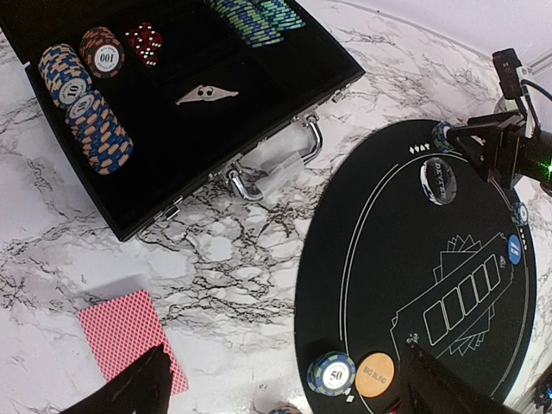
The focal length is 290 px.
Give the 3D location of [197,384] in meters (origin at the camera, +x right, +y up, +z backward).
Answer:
(-0.072, -0.146, -0.212)

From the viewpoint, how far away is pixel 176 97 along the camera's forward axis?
0.245m

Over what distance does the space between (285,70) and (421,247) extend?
0.798 ft

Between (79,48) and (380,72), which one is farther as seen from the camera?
(380,72)

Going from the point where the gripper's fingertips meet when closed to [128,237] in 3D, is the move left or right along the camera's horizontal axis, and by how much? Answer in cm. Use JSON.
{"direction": "left", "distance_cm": 11.3}

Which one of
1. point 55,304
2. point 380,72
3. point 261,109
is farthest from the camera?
point 380,72

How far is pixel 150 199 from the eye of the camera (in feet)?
0.657

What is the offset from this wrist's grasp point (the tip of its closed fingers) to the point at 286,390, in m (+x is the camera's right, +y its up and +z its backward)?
(0.004, -0.109, -0.140)

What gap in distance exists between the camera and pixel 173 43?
0.844 ft

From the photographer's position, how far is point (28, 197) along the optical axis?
194mm

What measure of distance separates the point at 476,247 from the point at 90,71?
0.499 m

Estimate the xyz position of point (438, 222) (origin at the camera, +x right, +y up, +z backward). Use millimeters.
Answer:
(192, -12, -322)

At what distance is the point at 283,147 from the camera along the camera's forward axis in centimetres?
27.8

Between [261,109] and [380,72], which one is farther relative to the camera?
[380,72]

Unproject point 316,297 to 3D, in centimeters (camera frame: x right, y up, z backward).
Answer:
(3.2, -7.8, -25.7)

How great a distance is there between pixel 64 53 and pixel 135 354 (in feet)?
0.873

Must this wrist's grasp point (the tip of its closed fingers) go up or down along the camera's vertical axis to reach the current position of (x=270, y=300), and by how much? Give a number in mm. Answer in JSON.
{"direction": "down", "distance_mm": 23}

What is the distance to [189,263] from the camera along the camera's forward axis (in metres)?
0.232

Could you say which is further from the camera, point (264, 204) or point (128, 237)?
point (264, 204)

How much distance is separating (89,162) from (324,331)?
0.826 feet

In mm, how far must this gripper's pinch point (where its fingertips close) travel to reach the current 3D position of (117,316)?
161

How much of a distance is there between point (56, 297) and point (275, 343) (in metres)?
0.196

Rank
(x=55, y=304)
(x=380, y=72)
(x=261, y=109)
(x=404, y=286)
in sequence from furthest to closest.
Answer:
(x=380, y=72) > (x=404, y=286) > (x=261, y=109) > (x=55, y=304)

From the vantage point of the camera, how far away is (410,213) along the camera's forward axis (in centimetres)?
31.0

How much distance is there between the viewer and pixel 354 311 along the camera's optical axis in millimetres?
265

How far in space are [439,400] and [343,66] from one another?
1.026 feet

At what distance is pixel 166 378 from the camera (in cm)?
8.8
